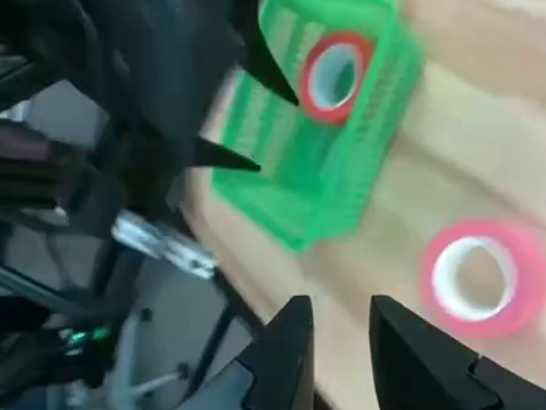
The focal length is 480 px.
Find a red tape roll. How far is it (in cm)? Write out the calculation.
Position in the image: (344, 49)
Endpoints: (316, 119), (349, 31)
Size in the image = √((349 - 316)² + (119 - 31)²) = 94 px
Physical size ≈ 5.8 cm
Distance = focal length · physical size / size in the image = 480 · 5.8 / 94 = 29.6 cm
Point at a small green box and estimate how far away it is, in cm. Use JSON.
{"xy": [315, 217], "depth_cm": 29.5}
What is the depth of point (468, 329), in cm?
26.8
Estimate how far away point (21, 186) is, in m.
0.22
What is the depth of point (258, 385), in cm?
6.6
